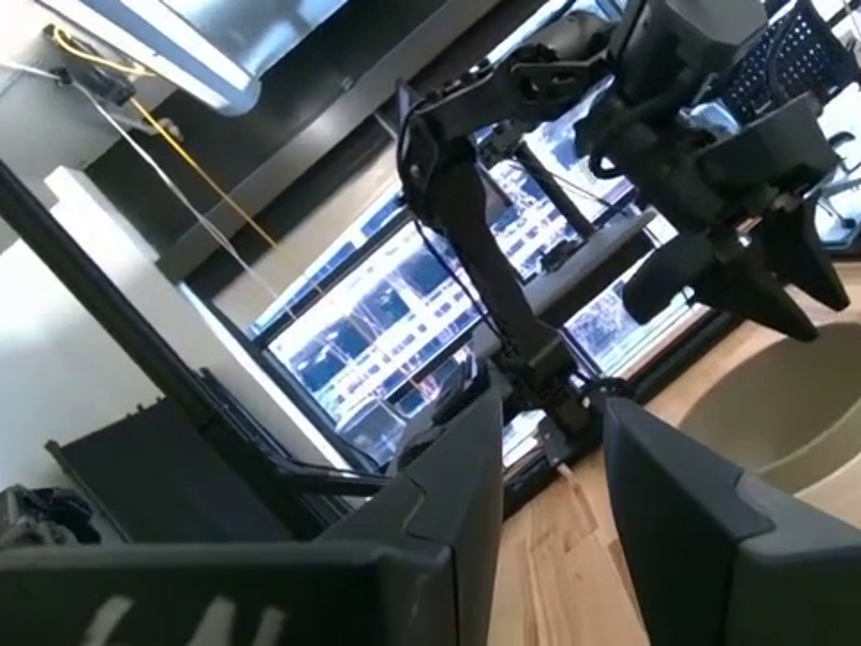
the bowl at <854, 436> horizontal offset from tool tip (centimetres; positive means left): -16.9
the bowl at <854, 436> depth along approach from the jaw tips (centimetres): 16.2
the bowl at <854, 436> vertical alignment error from the gripper axis, hand camera (centimetres; positive means up): -10.3
